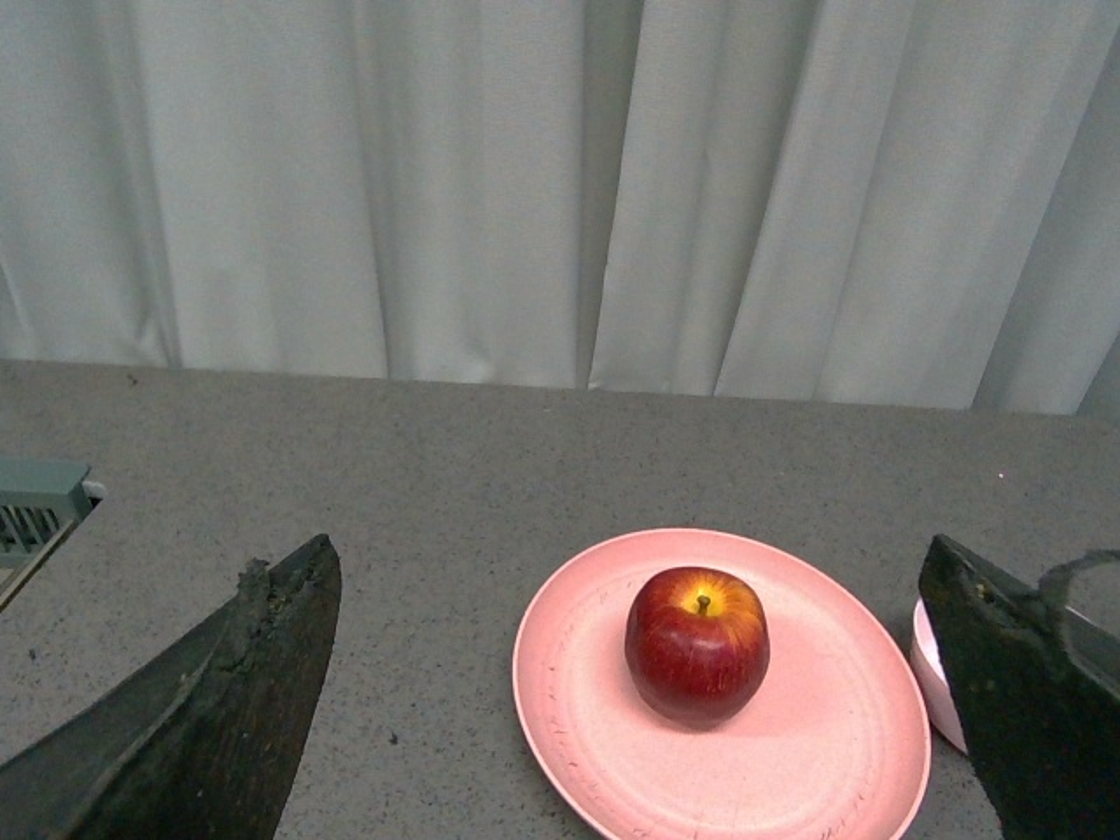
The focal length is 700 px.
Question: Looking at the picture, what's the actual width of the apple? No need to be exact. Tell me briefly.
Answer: Measured across, the apple comes to 7 centimeters.

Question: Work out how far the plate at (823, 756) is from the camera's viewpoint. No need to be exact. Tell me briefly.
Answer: Relative to the camera, the plate at (823, 756) sits at a depth of 38 centimeters.

